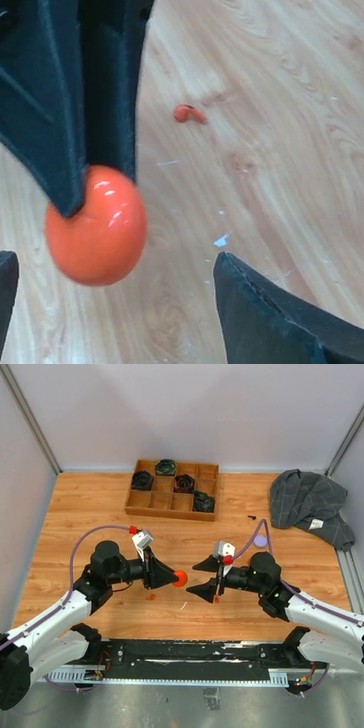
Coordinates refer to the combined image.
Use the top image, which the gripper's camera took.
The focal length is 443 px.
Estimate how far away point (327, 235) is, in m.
0.352
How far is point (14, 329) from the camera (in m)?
0.326
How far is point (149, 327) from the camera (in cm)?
31.9
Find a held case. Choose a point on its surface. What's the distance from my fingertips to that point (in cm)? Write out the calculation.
Where the fingertips would meet: at (114, 263), depth ≈ 14.9 cm
Held case: at (98, 226), depth ≈ 16.5 cm
Ahead = object depth − fingertip depth = 16.5 − 14.9 = 1.6 cm
Right of the fingertips ≈ -0.7 cm
Down from the fingertips ≈ -1.2 cm
Distance = √(ahead² + right² + down²) = √(1.6² + (-0.7)² + (-1.2)²) = 2.1 cm
